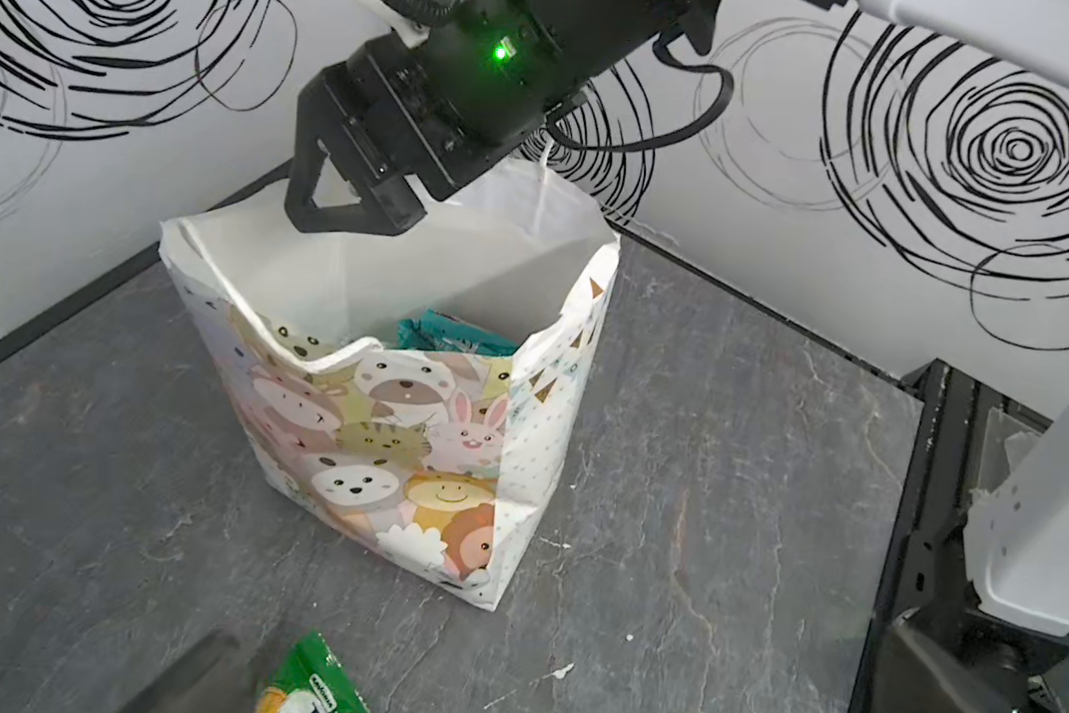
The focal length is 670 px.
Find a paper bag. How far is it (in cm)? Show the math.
Pixel: (415, 447)
Edge pixels: (178, 219), (573, 417)
Apparent size = sqrt((573 - 178)**2 + (417 - 219)**2) = 442 px
Real size ~ 23.2 cm
Depth = focal length * real size / apparent size = 670 * 23.2 / 442 = 35.2 cm
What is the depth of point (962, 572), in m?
0.43
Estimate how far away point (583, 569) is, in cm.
52.5
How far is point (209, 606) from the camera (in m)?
0.47
